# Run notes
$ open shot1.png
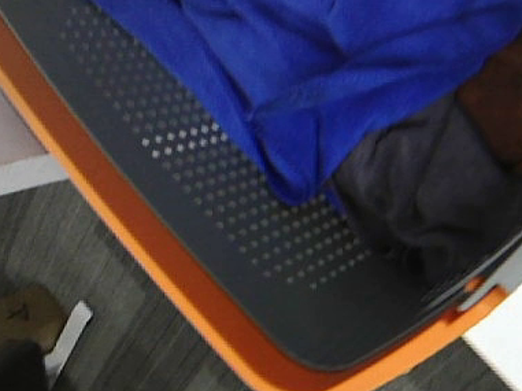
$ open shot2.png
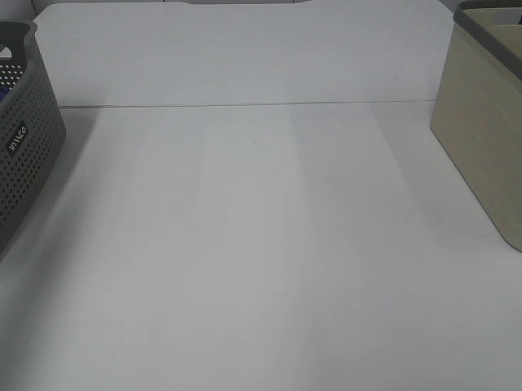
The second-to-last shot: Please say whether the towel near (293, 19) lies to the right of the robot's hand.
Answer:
No.
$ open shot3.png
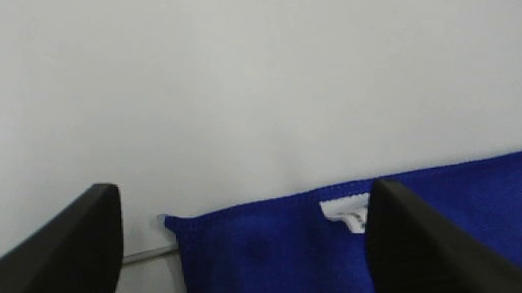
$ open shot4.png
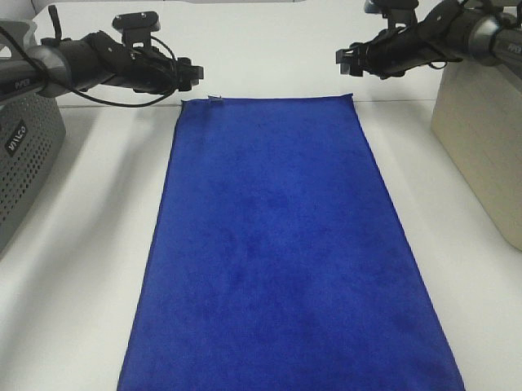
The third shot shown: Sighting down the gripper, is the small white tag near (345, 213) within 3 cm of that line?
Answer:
No.
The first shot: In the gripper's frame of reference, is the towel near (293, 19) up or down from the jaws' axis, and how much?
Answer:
It's 3.4 cm up.
